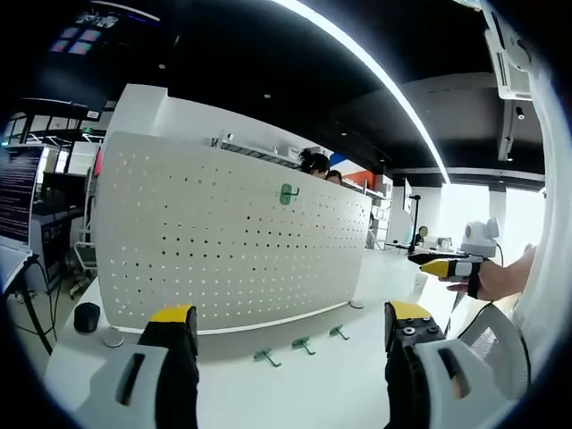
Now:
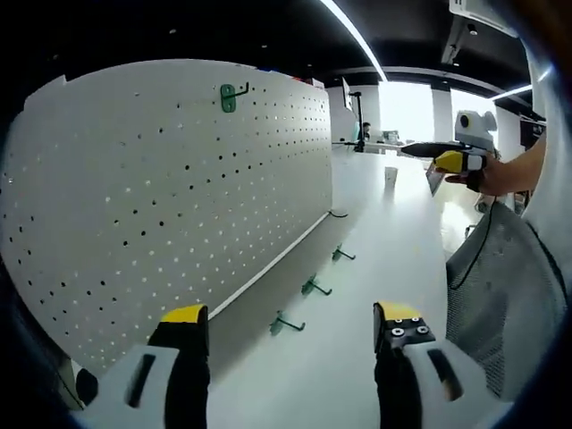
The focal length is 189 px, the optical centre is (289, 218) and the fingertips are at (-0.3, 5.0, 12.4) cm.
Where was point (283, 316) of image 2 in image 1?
[268, 353]
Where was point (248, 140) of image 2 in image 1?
[294, 227]
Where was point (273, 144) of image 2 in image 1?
[312, 234]
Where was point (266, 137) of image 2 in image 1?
[308, 228]
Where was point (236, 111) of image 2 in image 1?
[289, 204]
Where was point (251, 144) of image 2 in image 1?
[295, 230]
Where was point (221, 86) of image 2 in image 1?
[283, 184]
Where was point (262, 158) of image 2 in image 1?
[300, 243]
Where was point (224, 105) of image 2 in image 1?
[282, 199]
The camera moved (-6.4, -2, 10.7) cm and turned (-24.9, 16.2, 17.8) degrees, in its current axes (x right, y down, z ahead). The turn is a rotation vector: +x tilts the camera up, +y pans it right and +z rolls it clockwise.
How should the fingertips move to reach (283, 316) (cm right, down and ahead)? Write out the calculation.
Match in image 1: (268, 353)
Lens distortion: too large to triangulate
Estimated depth ≈ 26.7 cm
Right of the camera ≈ -0.9 cm
Down from the camera ≈ 15.3 cm
Offset = (right, down, depth) - fingertips = (-0.9, 15.3, 26.7) - (-0.3, 5.0, 12.4) = (-0.6, 10.3, 14.3) cm
Between the fingers? no
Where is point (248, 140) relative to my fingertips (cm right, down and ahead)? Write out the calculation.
Match in image 1: (294, 227)
Lens distortion: too large to triangulate
Estimated depth ≈ 26.7 cm
Right of the camera ≈ -6.1 cm
Down from the camera ≈ -11.8 cm
Offset = (right, down, depth) - fingertips = (-6.1, -11.8, 26.7) - (-0.3, 5.0, 12.4) = (-5.8, -16.8, 14.3) cm
Between the fingers? no
